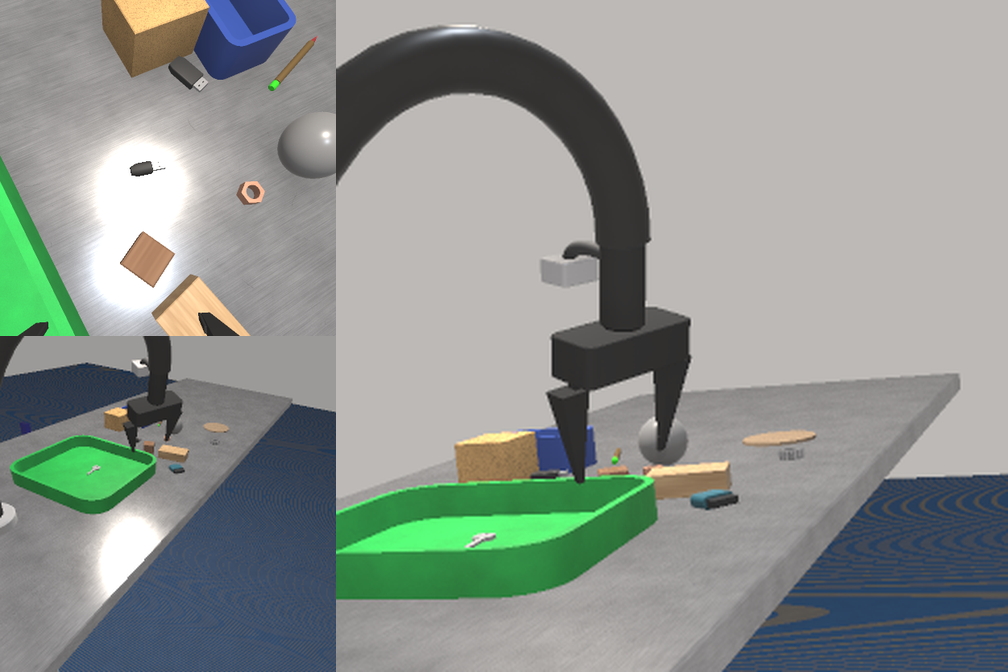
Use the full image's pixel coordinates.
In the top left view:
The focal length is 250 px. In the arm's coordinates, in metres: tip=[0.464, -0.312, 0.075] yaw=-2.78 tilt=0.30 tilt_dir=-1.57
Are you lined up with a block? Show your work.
Block: pixel (189, 329)
Where the gripper would land: (122, 307)
Error right in the image: about 0.047 m
Error up in the image: about -0.015 m
Image right, in the arm's axes = (cos(yaw), sin(yaw)) = (cos(-2.78), sin(-2.78)) = (-0.935, -0.354)
Image up, in the arm's axes = (-sin(yaw), cos(yaw)) = (0.354, -0.935)
Move = error right * image right + error up * image up = 0.047 * (-0.935, -0.354) + (-0.015) * (0.354, -0.935) = (-0.049, -0.003) m
New position = tip + move = (0.464, -0.312) + (-0.049, -0.003) = (0.415, -0.315) m
Distance to move = sqrt((-0.049)^2 + (-0.003)^2) = 0.049 m
Lined up (within 0.02 m)? 0.049 >= 0.02, so no
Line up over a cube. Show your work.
Cube: pixel (147, 259)
Where the gripper would land: (122, 307)
Error right in the image: about 0.020 m
Error up in the image: about 0.036 m
Image right, in the arm's axes = (cos(yaw), sin(yaw)) = (cos(-2.78), sin(-2.78)) = (-0.935, -0.354)
Image up, in the arm's axes = (-sin(yaw), cos(yaw)) = (0.354, -0.935)
Move = error right * image right + error up * image up = 0.020 * (-0.935, -0.354) + 0.036 * (0.354, -0.935) = (-0.006, -0.041) m
New position = tip + move = (0.464, -0.312) + (-0.006, -0.041) = (0.458, -0.353) m
Distance to move = sqrt((-0.006)^2 + (-0.041)^2) = 0.041 m
Lined up before the move (within 0.02 m)? 0.041 >= 0.02, so no
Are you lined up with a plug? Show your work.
Plug: pixel (146, 168)
Where the gripper would land: (122, 307)
Error right in the image: about 0.026 m
Error up in the image: about 0.111 m
Image right, in the arm's axes = (cos(yaw), sin(yaw)) = (cos(-2.78), sin(-2.78)) = (-0.935, -0.354)
Image up, in the arm's axes = (-sin(yaw), cos(yaw)) = (0.354, -0.935)
Move = error right * image right + error up * image up = 0.026 * (-0.935, -0.354) + 0.111 * (0.354, -0.935) = (0.015, -0.113) m
New position = tip + move = (0.464, -0.312) + (0.015, -0.113) = (0.479, -0.425) m
Distance to move = sqrt(0.015^2 + (-0.113)^2) = 0.114 m
Lined up (within 0.02 m)? 0.114 >= 0.02, so no
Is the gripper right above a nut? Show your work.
Nut: pixel (255, 191)
Where the gripper would land: (122, 307)
Error right in the image: about 0.126 m
Error up in the image: about 0.089 m
Image right, in the arm's axes = (cos(yaw), sin(yaw)) = (cos(-2.78), sin(-2.78)) = (-0.935, -0.354)
Image up, in the arm's axes = (-sin(yaw), cos(yaw)) = (0.354, -0.935)
Move = error right * image right + error up * image up = 0.126 * (-0.935, -0.354) + 0.089 * (0.354, -0.935) = (-0.086, -0.128) m
New position = tip + move = (0.464, -0.312) + (-0.086, -0.128) = (0.378, -0.440) m
Distance to move = sqrt((-0.086)^2 + (-0.128)^2) = 0.154 m
Lined up (within 0.02 m)? 0.154 >= 0.02, so no
